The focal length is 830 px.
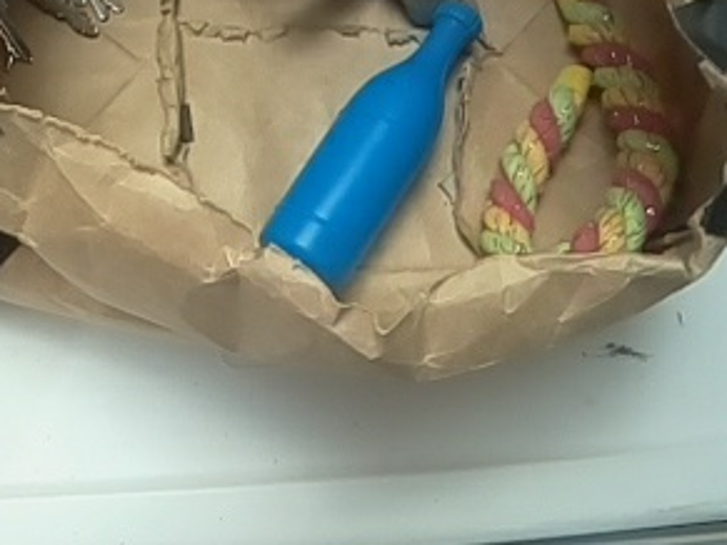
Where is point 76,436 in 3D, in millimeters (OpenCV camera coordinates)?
(-99, 57, 275)

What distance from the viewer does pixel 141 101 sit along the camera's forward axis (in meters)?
0.296

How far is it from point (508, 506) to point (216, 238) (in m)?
0.176

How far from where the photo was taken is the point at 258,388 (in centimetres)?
28.9

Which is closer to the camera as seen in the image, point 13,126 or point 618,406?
point 13,126

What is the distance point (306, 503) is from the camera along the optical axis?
28.6 centimetres

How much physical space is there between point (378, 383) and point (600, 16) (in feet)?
0.503

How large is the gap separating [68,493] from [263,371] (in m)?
0.081

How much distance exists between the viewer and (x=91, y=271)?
0.181 metres

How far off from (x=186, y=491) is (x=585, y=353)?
0.151 meters

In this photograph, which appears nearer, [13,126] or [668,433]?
[13,126]

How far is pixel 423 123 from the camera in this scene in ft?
0.958

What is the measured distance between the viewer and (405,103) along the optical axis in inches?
11.43

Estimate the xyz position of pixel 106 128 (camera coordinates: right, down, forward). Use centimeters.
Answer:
(-9.2, -5.3, 29.2)

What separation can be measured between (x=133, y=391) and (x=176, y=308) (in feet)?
0.365

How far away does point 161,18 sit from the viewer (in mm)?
303

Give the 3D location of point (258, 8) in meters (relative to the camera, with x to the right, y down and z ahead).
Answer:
(-0.038, -0.099, 0.313)

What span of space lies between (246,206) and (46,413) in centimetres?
10.3

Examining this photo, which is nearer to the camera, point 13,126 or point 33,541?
point 13,126

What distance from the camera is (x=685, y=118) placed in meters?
0.287

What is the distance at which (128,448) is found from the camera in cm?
27.8
